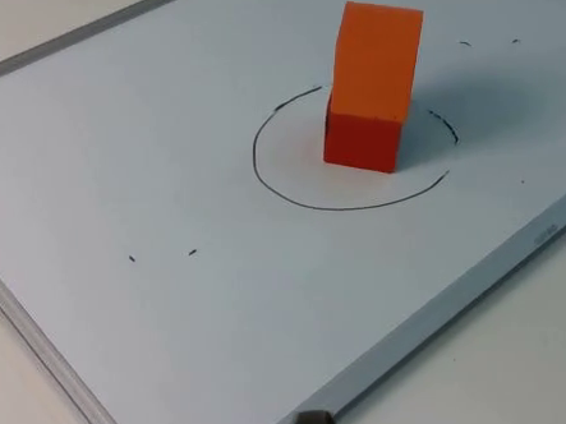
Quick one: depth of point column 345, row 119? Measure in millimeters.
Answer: 505mm.
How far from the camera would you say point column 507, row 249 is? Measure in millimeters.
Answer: Estimated at 493mm.
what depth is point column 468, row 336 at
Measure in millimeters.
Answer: Approximately 454mm.
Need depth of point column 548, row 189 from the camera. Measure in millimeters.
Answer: I'd say 528mm.
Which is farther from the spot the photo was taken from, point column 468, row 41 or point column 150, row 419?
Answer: That would be point column 468, row 41.
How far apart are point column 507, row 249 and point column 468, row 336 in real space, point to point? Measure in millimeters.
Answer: Around 72mm.
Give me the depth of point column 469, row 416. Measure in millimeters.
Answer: The depth is 420mm.
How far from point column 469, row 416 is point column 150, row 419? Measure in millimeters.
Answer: I get 172mm.
